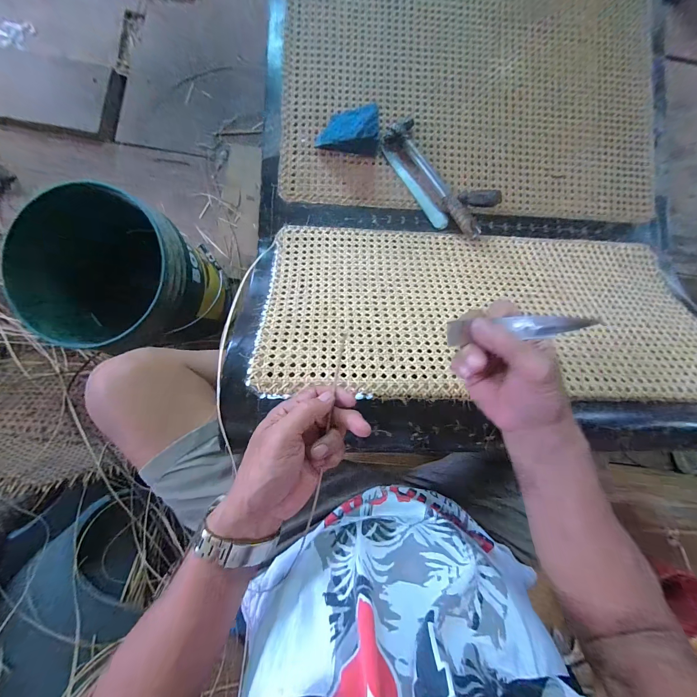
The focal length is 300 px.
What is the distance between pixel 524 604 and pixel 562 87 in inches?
32.18

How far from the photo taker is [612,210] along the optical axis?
0.541 meters

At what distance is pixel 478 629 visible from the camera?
25.3 cm

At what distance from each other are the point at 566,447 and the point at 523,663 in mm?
185

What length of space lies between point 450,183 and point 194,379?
1.782 feet

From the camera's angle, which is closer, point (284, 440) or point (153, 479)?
point (284, 440)

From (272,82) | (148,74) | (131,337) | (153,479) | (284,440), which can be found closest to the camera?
(284,440)

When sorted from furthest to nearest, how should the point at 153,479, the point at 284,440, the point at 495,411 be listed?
the point at 153,479 → the point at 495,411 → the point at 284,440

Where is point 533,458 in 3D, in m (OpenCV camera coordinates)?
(0.178, 0.106, 0.285)

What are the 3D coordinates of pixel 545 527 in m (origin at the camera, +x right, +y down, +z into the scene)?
(0.196, 0.178, 0.294)

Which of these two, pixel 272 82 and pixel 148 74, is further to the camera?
pixel 148 74

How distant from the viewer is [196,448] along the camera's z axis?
389 mm

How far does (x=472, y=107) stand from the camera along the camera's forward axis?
535mm

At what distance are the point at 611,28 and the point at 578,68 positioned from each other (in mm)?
110

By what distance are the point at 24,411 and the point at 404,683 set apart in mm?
891

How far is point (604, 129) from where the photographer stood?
1.810ft

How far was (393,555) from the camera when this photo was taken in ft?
0.982

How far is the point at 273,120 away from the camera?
1.662 feet

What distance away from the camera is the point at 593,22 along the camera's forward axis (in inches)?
22.28

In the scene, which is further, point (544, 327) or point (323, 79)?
point (323, 79)

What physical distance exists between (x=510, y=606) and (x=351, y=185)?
0.594m

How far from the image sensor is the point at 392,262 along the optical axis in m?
0.480

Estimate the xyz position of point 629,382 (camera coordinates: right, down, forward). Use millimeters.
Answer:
(366, 44, 386)
